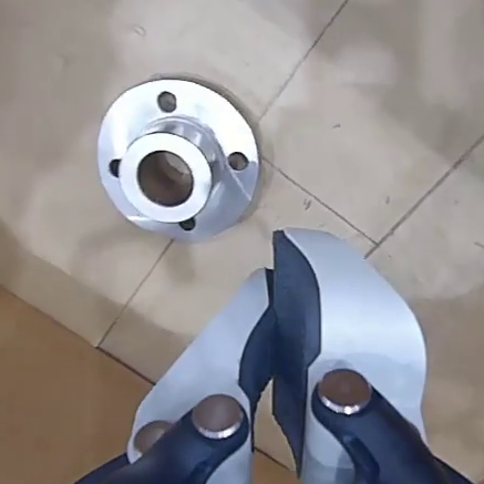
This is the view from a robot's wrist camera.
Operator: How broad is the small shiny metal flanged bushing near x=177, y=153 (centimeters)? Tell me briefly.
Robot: The estimated width of the small shiny metal flanged bushing near x=177, y=153 is 5.9cm.
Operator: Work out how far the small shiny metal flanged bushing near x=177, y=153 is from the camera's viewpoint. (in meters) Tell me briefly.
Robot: The small shiny metal flanged bushing near x=177, y=153 has a depth from the camera of 0.181m.
